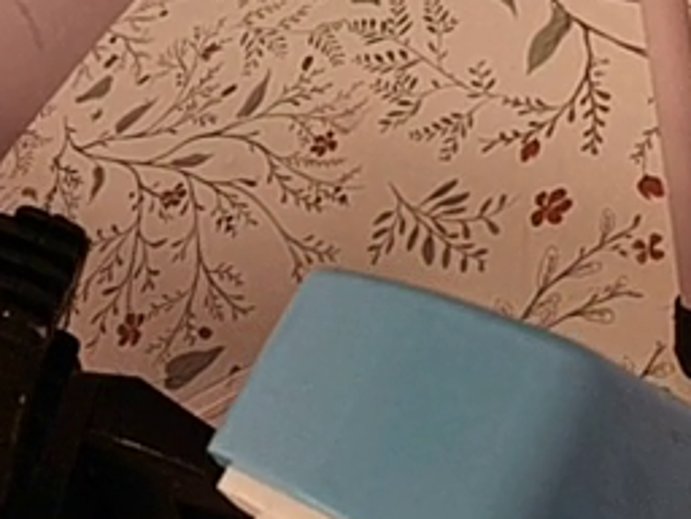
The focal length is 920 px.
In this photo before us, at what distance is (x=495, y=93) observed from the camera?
38.7 centimetres

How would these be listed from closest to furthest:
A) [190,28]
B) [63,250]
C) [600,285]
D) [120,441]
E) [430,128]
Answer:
[63,250], [120,441], [600,285], [430,128], [190,28]

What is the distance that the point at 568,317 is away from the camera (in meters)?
0.311

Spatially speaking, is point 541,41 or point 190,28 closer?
point 541,41

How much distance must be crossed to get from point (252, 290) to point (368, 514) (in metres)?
0.323

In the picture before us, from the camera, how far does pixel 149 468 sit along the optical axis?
208mm

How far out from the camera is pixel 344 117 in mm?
429

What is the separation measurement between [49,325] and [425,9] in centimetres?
34.6

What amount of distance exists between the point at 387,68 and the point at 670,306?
0.648 ft

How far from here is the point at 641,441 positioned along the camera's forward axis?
0.083 meters

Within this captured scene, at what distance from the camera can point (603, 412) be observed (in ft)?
0.261

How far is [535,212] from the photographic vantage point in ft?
1.121

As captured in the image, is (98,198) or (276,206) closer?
(276,206)

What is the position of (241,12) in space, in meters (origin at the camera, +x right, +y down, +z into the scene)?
(-0.064, -0.145, 0.533)

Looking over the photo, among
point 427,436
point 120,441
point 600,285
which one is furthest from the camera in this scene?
point 600,285

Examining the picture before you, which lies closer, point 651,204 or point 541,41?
point 651,204

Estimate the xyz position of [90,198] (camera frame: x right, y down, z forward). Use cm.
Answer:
(-14.5, -3.3, 50.9)

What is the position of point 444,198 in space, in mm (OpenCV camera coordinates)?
(40, -25, 371)

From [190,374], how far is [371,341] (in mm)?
313

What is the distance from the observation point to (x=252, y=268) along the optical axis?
407mm

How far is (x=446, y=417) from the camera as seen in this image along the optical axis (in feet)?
0.269

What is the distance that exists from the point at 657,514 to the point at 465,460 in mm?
23

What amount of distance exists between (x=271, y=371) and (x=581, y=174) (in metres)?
0.264
